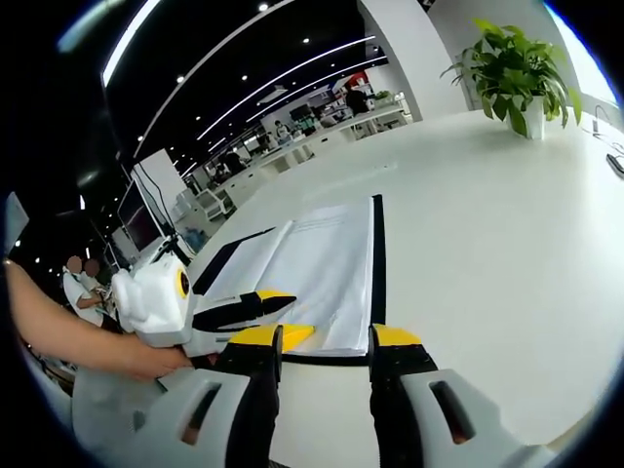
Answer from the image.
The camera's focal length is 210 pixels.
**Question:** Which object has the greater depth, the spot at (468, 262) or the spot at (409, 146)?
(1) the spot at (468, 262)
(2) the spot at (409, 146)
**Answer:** 2

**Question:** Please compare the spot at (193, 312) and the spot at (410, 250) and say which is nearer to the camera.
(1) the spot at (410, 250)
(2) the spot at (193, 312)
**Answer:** 2

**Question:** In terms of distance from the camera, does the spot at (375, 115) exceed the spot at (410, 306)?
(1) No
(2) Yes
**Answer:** 2

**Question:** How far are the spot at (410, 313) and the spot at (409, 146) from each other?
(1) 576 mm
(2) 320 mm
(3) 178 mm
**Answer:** 1

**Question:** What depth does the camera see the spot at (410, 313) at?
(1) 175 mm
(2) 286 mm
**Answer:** 1

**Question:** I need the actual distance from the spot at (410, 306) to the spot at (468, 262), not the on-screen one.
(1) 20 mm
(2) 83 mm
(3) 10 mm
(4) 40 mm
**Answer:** 2

